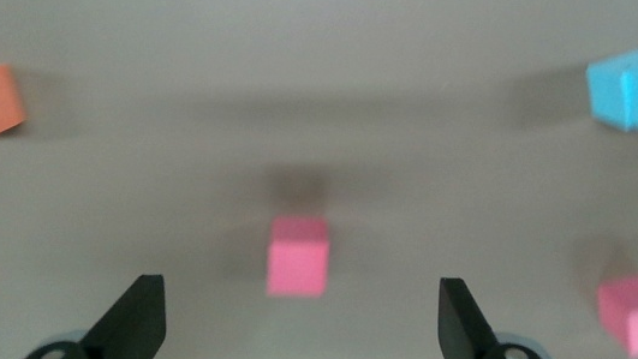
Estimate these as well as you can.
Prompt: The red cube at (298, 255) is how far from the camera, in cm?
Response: 48.2 centimeters

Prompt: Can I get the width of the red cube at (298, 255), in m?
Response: 0.063 meters

